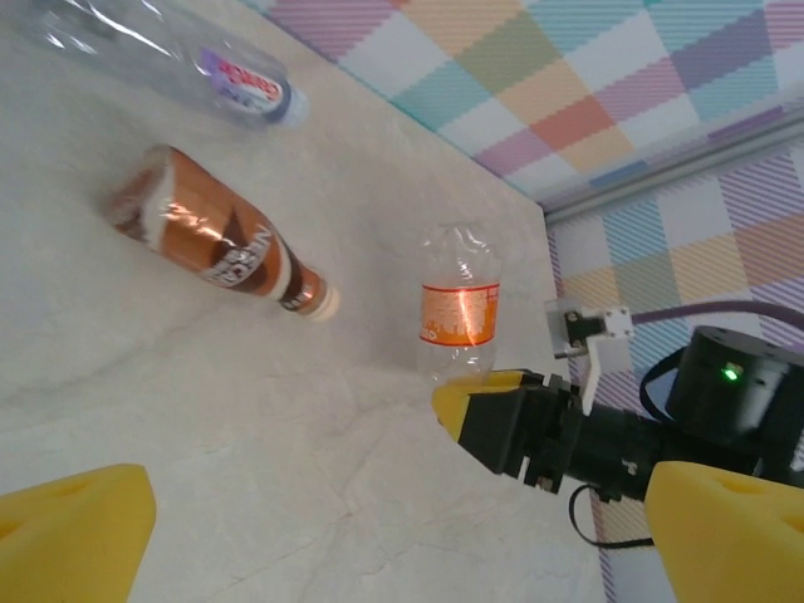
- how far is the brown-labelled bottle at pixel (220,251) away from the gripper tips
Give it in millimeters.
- 218 millimeters
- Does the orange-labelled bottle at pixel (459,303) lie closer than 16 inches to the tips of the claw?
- yes
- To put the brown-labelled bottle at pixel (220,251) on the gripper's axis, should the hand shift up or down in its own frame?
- down
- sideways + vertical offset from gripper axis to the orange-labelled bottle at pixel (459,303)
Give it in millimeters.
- right 45 millimeters / down 79 millimeters
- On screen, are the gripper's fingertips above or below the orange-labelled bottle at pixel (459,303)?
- below
